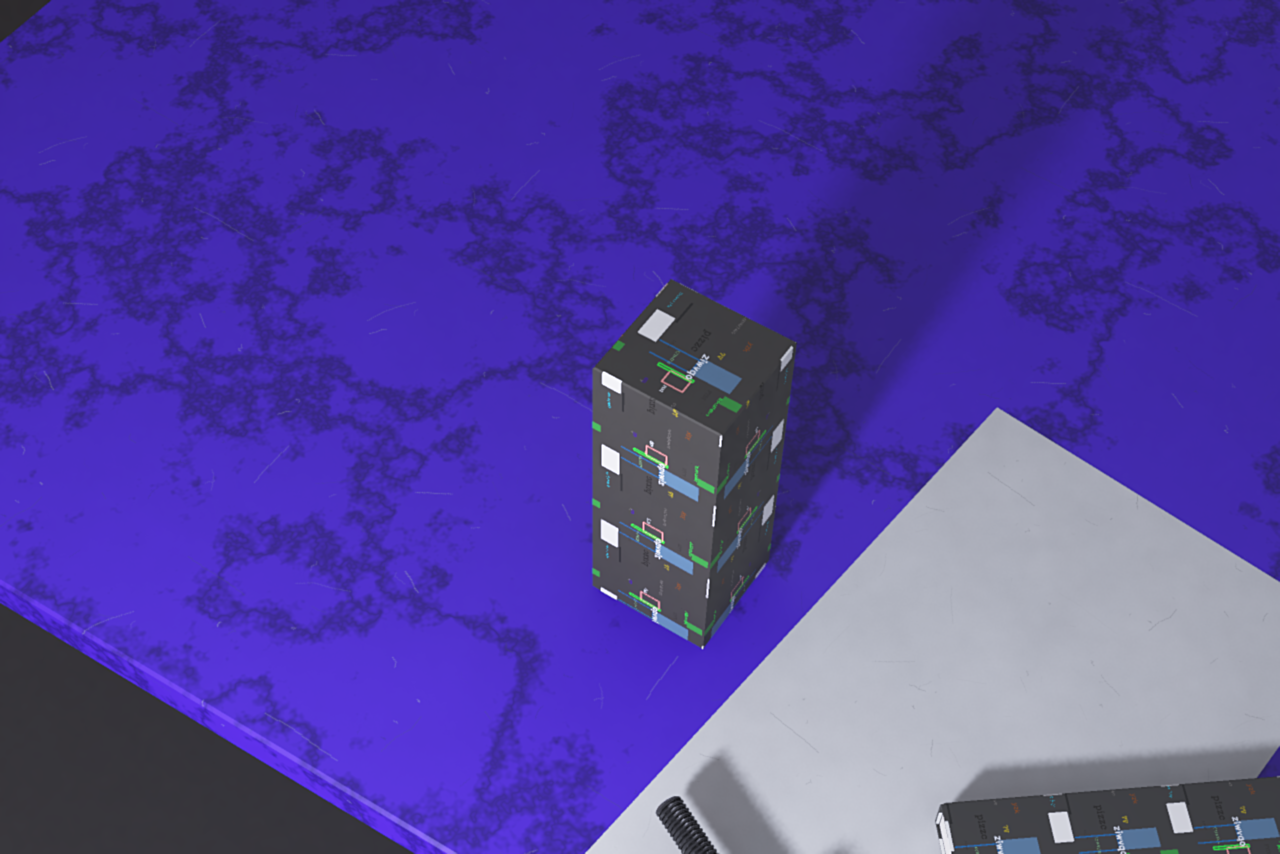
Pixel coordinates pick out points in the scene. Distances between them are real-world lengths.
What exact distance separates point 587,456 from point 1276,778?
0.42m

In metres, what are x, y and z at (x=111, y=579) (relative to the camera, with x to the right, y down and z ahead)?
(-0.296, 0.085, 1.120)

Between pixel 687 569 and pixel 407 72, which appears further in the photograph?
pixel 407 72

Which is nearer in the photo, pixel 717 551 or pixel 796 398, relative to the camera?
pixel 717 551

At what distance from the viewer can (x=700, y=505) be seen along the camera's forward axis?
1.00m

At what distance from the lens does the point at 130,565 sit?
1.13 m

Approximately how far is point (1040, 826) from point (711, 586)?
20.8cm

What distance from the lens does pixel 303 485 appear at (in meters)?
1.16

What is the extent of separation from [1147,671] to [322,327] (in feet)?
1.74

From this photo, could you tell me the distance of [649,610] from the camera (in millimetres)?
1104

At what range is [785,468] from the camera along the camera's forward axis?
117.5 centimetres

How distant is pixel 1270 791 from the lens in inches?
40.58

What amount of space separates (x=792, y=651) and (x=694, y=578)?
0.09 m

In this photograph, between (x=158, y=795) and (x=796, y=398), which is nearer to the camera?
(x=796, y=398)

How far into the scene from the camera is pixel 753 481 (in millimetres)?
1029

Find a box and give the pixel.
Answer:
(687, 459)

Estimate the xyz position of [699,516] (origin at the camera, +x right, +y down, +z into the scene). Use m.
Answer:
(0.030, 0.045, 1.005)

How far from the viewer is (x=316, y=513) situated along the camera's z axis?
115.0cm
